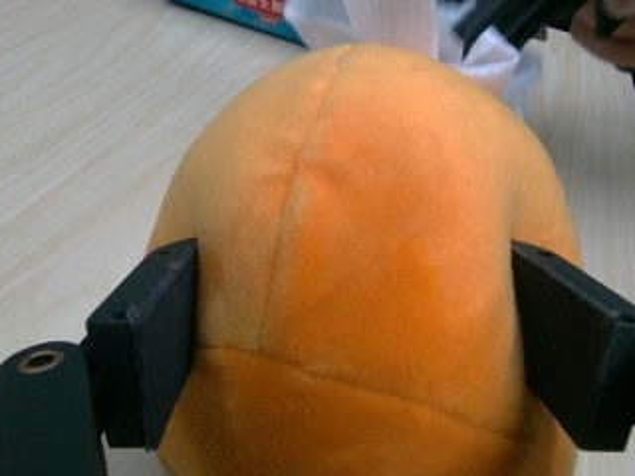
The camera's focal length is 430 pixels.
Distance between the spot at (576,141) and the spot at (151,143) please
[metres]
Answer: About 0.262 m, straight-line.
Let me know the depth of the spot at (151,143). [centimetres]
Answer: I'd estimate 22.5 cm.
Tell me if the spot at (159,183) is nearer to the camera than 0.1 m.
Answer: nope
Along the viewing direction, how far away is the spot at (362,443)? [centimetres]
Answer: That's 7.4 cm.
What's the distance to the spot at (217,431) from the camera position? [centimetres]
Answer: Estimated at 8.2 cm.
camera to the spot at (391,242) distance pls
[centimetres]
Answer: Roughly 7.8 cm.
